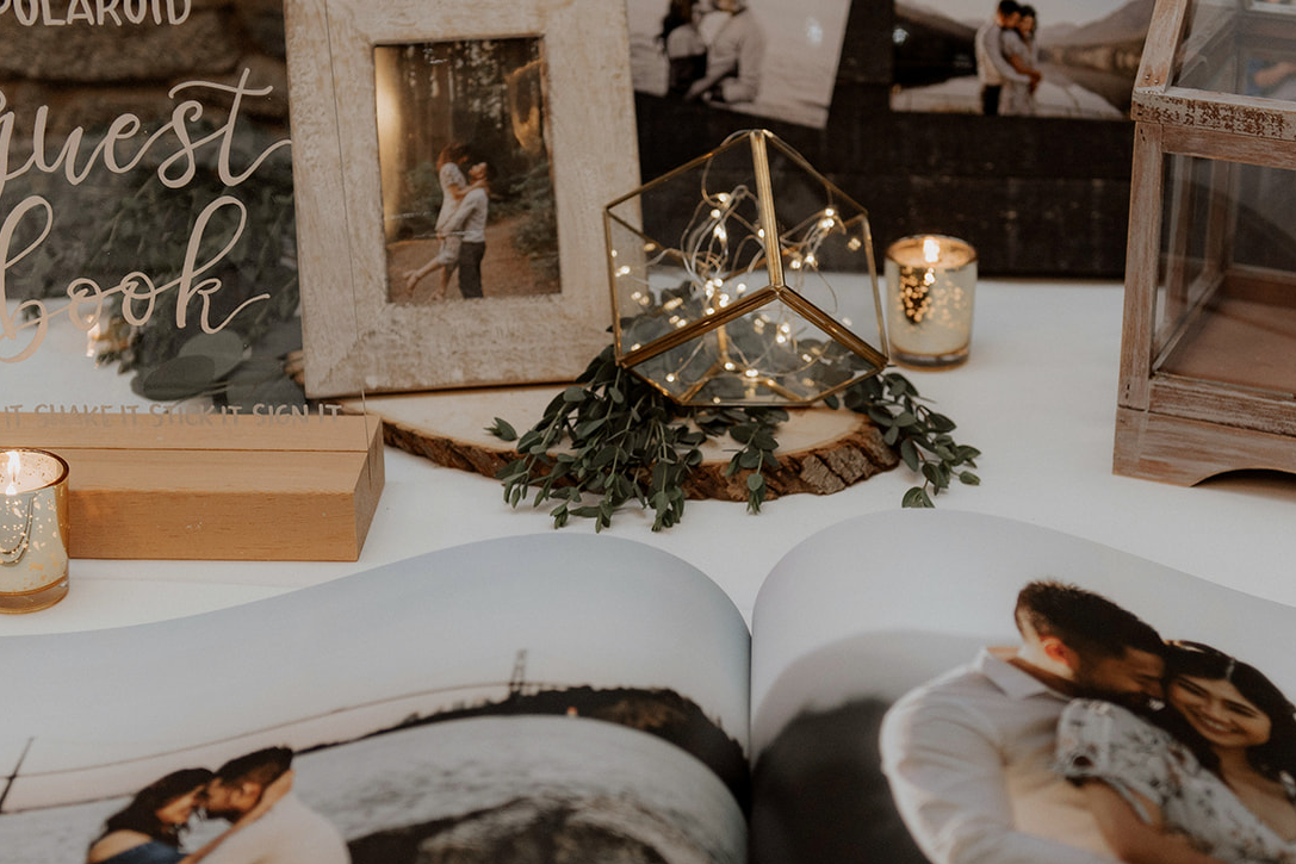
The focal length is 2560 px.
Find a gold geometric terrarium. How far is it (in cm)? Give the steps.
Pixel: (744, 280)
Edge pixels: (608, 206), (885, 356)
Size in pixels = √((885 - 608)² + (356 - 206)²) = 315 px
True size ≈ 15.0 cm
Depth = focal length × true size / size in pixels = 2560 × 15.0 / 315 = 121.9 cm
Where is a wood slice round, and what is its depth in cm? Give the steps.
Pixel: (475, 449)
Edge pixels: (367, 408), (894, 461)
Size in pixels = √((894 - 367)² + (461 - 408)²) = 530 px
True size ≈ 25.6 cm
Depth = focal length × true size / size in pixels = 2560 × 25.6 / 530 = 123.7 cm
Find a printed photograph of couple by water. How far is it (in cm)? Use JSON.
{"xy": [1070, 757], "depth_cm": 95.3}
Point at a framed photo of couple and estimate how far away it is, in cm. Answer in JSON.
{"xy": [456, 165], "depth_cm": 128.0}
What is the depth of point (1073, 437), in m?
1.27
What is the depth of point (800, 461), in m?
1.22
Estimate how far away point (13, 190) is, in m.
1.17
